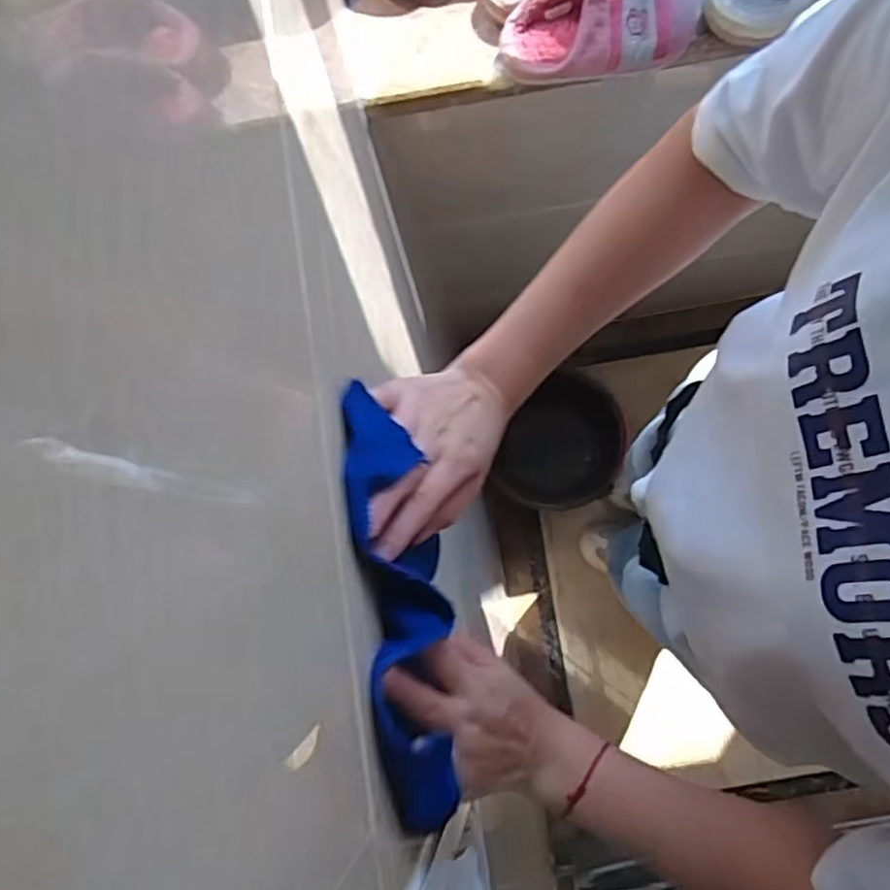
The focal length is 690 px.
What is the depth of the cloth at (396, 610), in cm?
36.1
